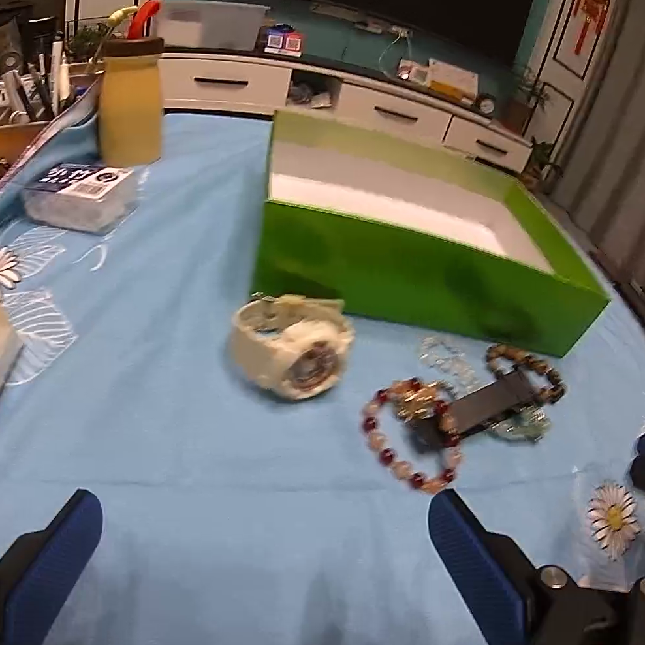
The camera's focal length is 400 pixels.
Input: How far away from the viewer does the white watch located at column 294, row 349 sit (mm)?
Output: Around 188 mm
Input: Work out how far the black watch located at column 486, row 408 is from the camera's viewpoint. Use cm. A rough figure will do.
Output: Around 21 cm
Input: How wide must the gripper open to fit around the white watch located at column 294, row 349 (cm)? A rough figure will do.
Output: Around 6 cm
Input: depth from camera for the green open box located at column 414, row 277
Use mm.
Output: Around 233 mm
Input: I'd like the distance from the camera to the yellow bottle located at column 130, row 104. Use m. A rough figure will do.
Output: Around 0.31 m
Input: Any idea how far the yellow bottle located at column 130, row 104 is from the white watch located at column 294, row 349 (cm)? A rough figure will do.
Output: Around 32 cm
